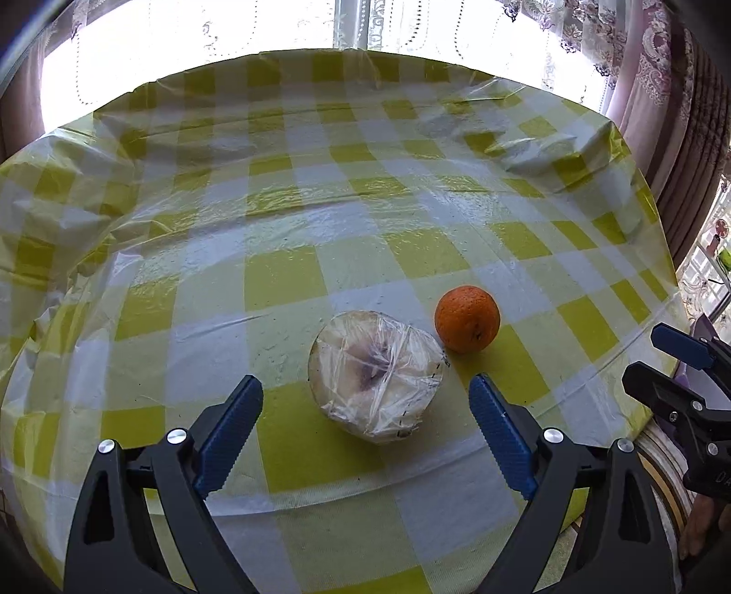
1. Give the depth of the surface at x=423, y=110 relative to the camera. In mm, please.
It's 412 mm away.
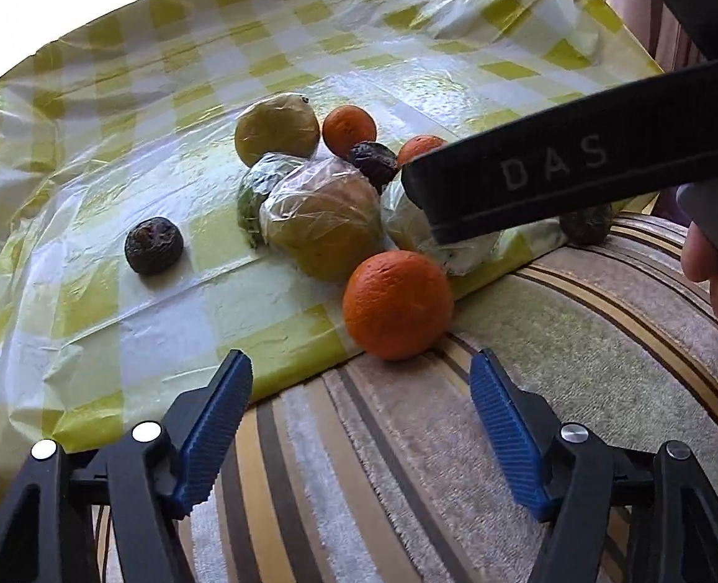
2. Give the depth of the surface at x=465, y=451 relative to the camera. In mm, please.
It's 114 mm away.
